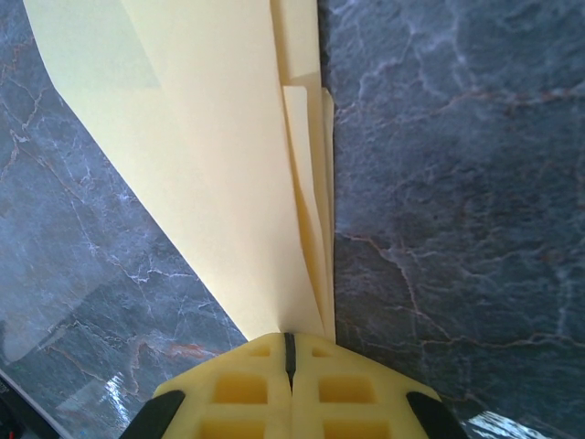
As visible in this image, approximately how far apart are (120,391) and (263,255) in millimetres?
148

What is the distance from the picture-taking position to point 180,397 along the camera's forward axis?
0.202 ft

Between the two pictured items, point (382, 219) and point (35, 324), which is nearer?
point (382, 219)

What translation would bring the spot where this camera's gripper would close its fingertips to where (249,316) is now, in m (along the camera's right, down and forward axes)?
(-0.013, -0.008, 0.005)

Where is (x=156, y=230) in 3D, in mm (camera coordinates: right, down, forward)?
(-42, 4, 108)

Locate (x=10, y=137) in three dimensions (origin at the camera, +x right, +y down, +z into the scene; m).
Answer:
(-0.114, -0.031, 0.141)

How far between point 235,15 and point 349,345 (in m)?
0.07

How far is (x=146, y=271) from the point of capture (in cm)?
12.1

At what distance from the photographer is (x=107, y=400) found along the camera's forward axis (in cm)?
19.5

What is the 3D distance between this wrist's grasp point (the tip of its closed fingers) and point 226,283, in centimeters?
2.6

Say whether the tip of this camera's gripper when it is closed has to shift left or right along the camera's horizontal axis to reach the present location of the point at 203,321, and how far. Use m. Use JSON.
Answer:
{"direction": "left", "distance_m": 0.030}

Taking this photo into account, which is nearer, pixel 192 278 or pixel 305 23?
pixel 305 23

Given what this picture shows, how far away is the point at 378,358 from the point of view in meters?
0.08

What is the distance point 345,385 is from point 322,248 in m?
0.03

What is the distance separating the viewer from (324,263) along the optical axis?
0.08m

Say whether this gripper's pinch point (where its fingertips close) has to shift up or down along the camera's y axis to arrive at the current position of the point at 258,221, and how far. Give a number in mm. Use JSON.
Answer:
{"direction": "up", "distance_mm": 34}

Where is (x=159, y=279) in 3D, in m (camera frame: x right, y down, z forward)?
(-0.045, 0.021, 0.118)

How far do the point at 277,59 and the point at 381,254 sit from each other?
0.04 meters

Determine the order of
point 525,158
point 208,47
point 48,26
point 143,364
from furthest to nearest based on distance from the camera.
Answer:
point 143,364 > point 48,26 > point 208,47 > point 525,158

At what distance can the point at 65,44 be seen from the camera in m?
0.10

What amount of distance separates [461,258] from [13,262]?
230 mm

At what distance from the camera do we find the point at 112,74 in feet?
0.30

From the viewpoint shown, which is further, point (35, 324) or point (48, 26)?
point (35, 324)

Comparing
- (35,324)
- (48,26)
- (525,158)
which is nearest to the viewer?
(525,158)

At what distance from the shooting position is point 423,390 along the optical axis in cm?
6.4

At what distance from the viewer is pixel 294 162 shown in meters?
0.07

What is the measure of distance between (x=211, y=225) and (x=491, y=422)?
0.247ft
